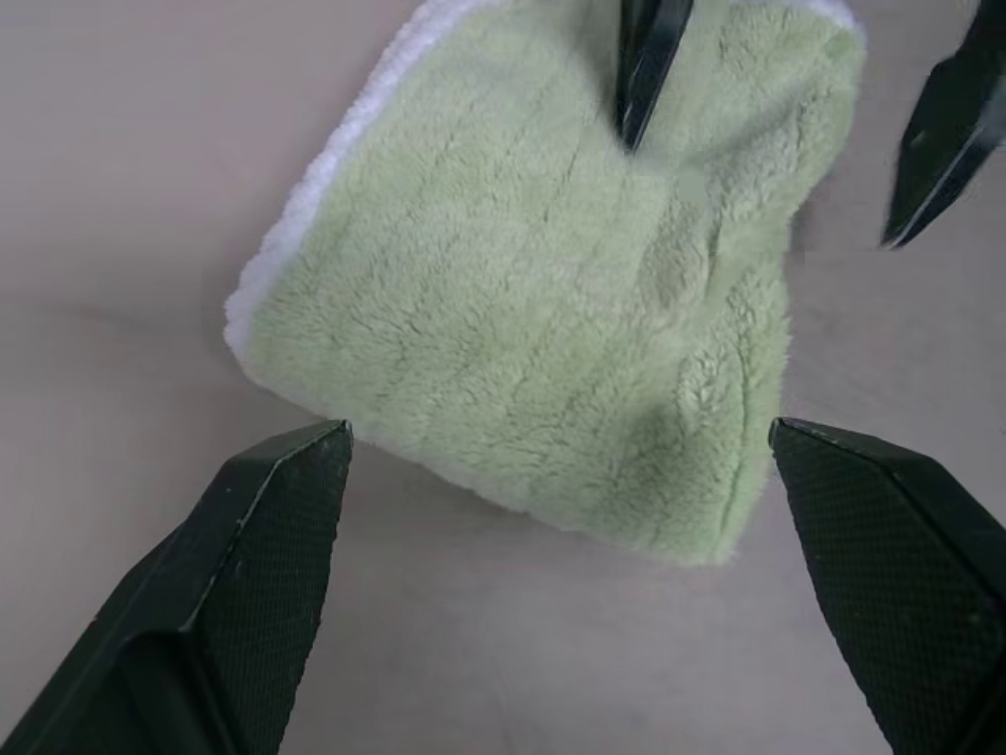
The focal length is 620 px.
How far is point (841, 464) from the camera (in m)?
0.08
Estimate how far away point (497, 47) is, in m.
0.16
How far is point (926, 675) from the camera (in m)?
0.07
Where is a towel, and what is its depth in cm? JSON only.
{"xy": [539, 310], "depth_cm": 12.6}
